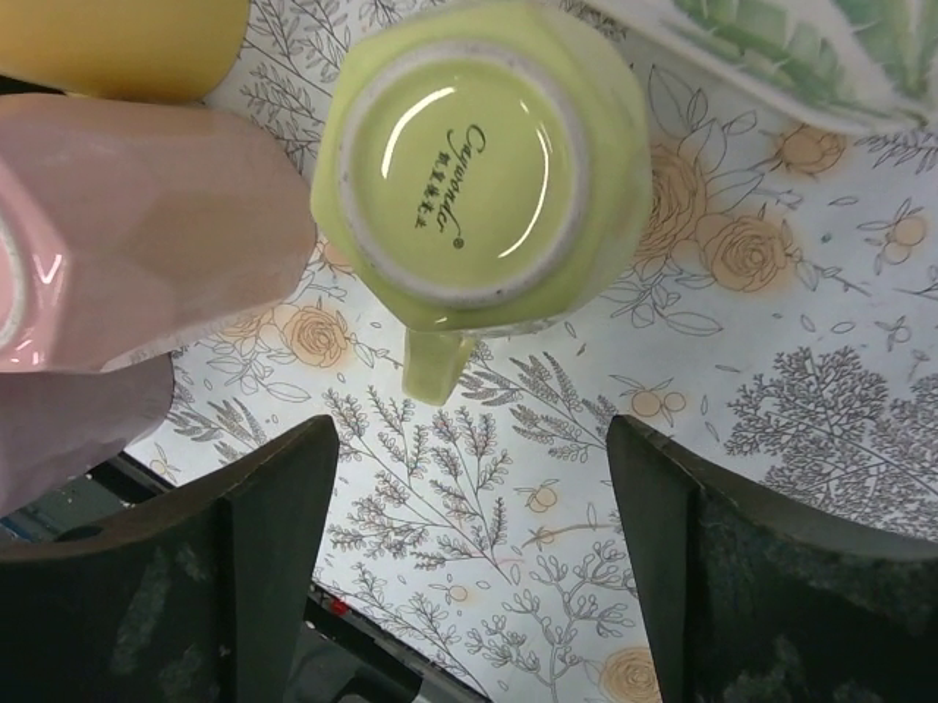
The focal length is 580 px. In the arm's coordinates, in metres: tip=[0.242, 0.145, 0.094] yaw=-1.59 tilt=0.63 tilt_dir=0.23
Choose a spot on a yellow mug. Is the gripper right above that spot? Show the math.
Yellow mug: at (125, 50)
Going straight down, the gripper lands at: (508, 350)
Gap right in the picture ≈ -0.112 m
Gap up in the picture ≈ 0.103 m
Picture right, in the arm's axes = (cos(yaw), sin(yaw)) = (cos(-1.59), sin(-1.59)) = (-0.019, -1.000)
Picture up, in the arm's axes = (-sin(yaw), cos(yaw)) = (1.000, -0.019)
Move = gap right × picture right + gap up × picture up = -0.112 × (-0.019, -1.000) + 0.103 × (1.000, -0.019) = (0.105, 0.110) m
New position = tip + move = (0.242, 0.145) + (0.105, 0.110) = (0.347, 0.255) m
Length of the move = √(0.105² + 0.110²) = 0.152 m
Lined up (within 0.02 m)? 0.152 ≥ 0.02, so no
